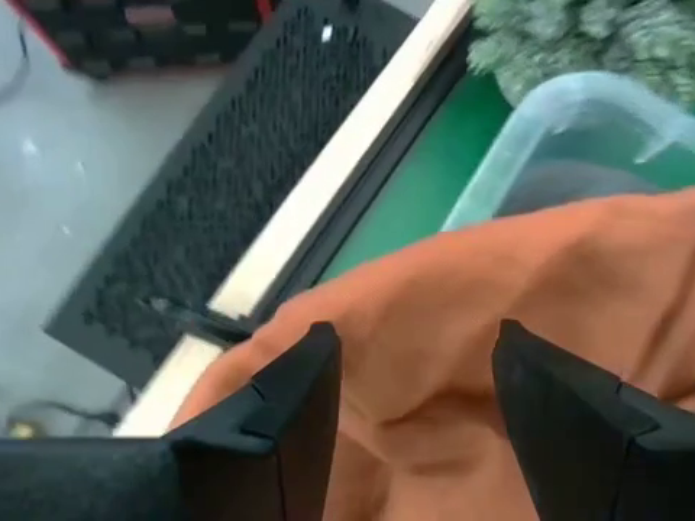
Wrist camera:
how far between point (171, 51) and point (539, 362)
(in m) 1.224 metres.
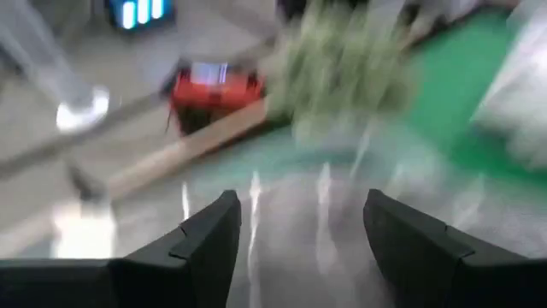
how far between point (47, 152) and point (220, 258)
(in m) 1.830 metres.
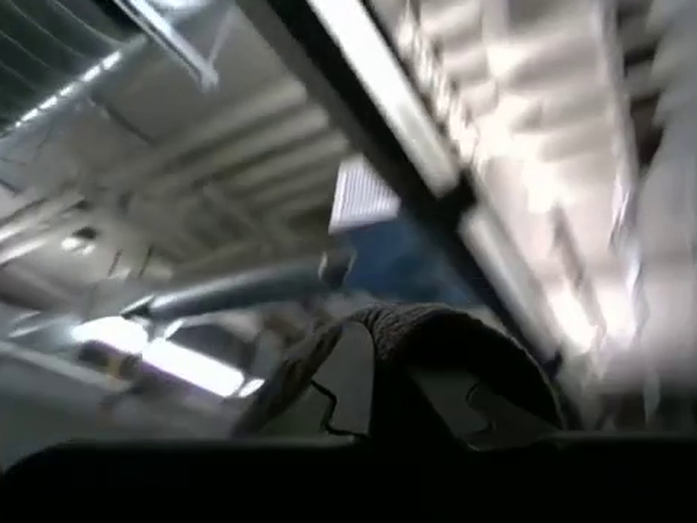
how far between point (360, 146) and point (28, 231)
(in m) 2.577 metres.
